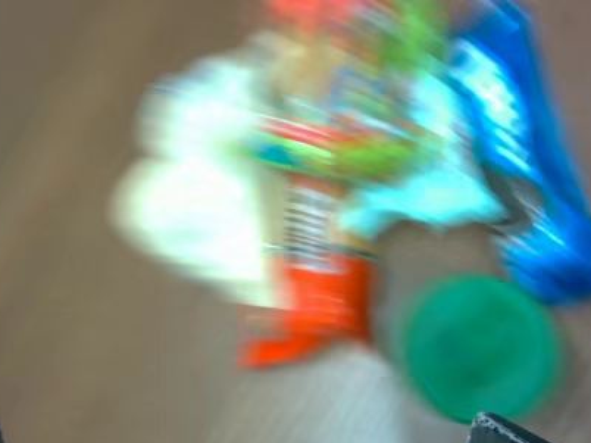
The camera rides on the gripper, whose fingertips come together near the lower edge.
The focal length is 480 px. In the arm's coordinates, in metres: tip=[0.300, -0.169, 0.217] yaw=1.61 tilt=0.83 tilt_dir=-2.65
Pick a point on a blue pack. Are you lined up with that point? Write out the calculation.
Blue pack: at (562, 259)
Spot straight below the gripper: (395, 418)
Gap right in the image ≈ 0.094 m
Gap up in the image ≈ 0.078 m
Image right, in the arm's axes = (cos(yaw), sin(yaw)) = (cos(1.61), sin(1.61)) = (-0.039, 0.999)
Image up, in the arm's axes = (-sin(yaw), cos(yaw)) = (-0.999, -0.039)
Move = gap right · image right + gap up · image up = 0.094 · (-0.039, 0.999) + 0.078 · (-0.999, -0.039) = (-0.082, 0.091) m
Target = tip + move = (0.300, -0.169) + (-0.082, 0.091) = (0.218, -0.078) m
Distance to move = √((-0.082)² + 0.091²) = 0.122 m
Lined up (within 0.02 m)? 0.122 ≥ 0.02, so no
